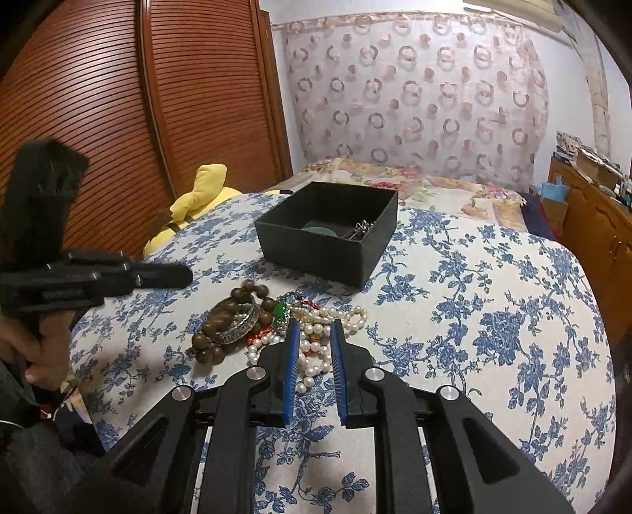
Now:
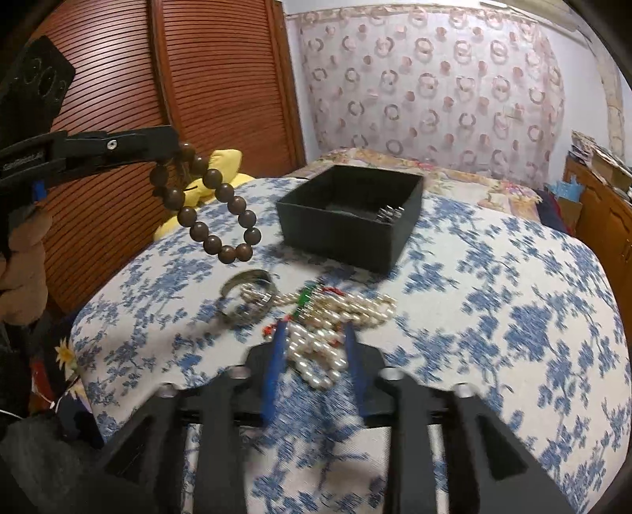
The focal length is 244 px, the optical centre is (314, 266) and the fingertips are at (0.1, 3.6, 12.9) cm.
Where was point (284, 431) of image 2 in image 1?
[265, 432]
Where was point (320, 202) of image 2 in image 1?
[298, 219]
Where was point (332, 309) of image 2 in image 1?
[307, 321]
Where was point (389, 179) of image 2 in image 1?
[365, 195]
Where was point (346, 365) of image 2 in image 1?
[319, 371]
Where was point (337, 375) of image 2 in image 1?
[311, 381]
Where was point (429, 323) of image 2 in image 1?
[399, 332]
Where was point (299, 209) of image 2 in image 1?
[276, 228]
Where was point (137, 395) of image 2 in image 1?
[133, 403]
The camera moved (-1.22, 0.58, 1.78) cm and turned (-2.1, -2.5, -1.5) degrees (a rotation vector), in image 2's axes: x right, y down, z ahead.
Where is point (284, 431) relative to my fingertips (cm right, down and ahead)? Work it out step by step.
Same point in image 1: (265, 432)
Lens distortion: too large to triangulate
Depth ≈ 12.9 cm
Right of the camera ≈ -1.9 cm
Down from the camera ≈ 10.5 cm
From the fingertips = (right, down, depth) - fingertips = (-1.9, 10.5, 12.9) - (0.1, 3.6, 12.9) = (-2.0, 6.9, 0.0) cm
Between the fingers? no
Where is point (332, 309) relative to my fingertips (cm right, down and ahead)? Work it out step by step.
Same point in image 1: (307, 321)
Lens distortion: small
Without the rotation = (307, 321) rotated by (2.1, 2.5, 1.5) degrees = (316, 312)
Disparity in x = 316 - 332 = -16 px
Pixels from centre = 316 - 314 = 2 px
Depth = (focal length · move right - pixels from centre · move ahead) / disparity = (244 · (-1.22) - 2 · 1.78) / (-16) = (-297.68 - 3.56) / (-16) = -301.24 / (-16) = 18.8 cm
Right of the camera = (x - centre x) · depth / focal length = (332 - 314) · 18.8 / 244 = 1.4 cm
Down from the camera = (y - centre y) · depth / focal length = (309 - 266) · 18.8 / 244 = 3.3 cm
From the fingertips = (right, down, depth) - fingertips = (1.4, 3.3, 18.8) - (0.1, 3.6, 12.9) = (1.3, -0.3, 5.9) cm
Between the fingers? no
